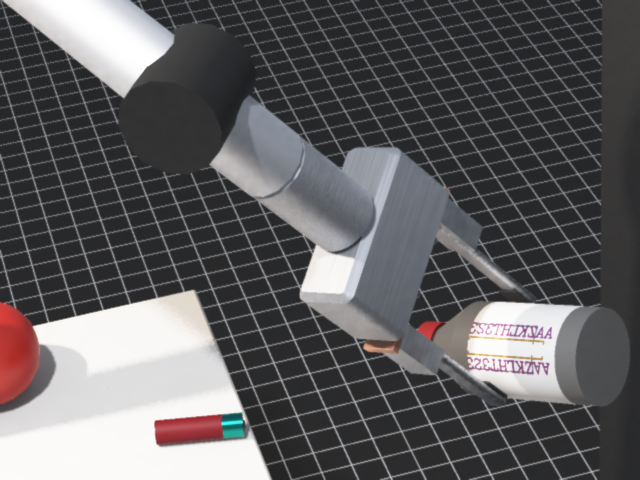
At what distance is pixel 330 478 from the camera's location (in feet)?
7.956

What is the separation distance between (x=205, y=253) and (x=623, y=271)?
4.032 ft

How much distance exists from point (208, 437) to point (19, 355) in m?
0.156

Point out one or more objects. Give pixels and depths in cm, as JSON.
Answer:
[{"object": "battery", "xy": [199, 428], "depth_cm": 145.0}]

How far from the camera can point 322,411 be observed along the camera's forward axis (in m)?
2.530

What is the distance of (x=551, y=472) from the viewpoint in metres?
2.403

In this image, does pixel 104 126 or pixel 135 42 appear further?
pixel 104 126

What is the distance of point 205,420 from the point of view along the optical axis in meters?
1.453

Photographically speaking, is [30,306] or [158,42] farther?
[30,306]

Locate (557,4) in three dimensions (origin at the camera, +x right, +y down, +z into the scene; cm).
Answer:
(40.2, -39.9, 336.3)

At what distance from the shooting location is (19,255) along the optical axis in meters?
2.870

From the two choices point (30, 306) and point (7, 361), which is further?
point (30, 306)

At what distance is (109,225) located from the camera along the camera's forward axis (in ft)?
9.566

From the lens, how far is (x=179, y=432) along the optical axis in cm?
145.0

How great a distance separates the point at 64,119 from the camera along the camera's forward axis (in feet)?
10.416

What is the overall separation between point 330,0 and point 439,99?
0.394m

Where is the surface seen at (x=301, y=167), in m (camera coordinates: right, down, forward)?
(-0.010, -0.038, 1.050)

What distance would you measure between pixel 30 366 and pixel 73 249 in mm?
1390
